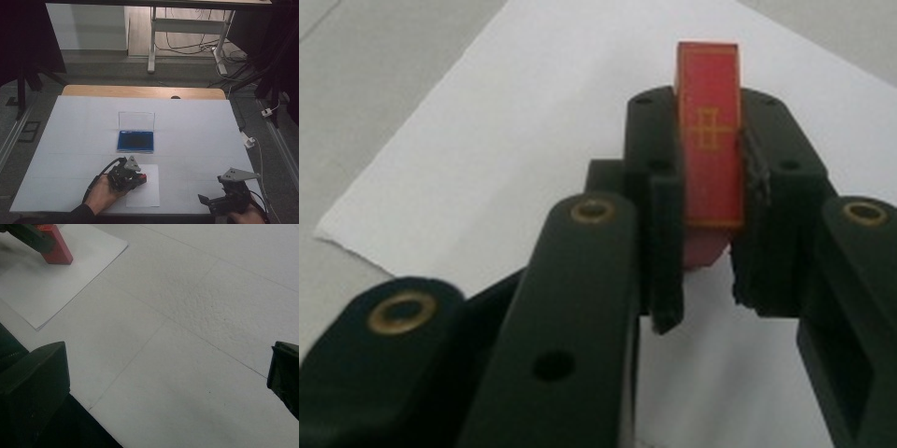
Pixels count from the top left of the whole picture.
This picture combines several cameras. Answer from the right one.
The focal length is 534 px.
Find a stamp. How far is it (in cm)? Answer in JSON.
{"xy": [711, 142], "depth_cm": 10.1}
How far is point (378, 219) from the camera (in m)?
0.119
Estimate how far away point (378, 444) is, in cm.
4.7
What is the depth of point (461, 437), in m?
0.046
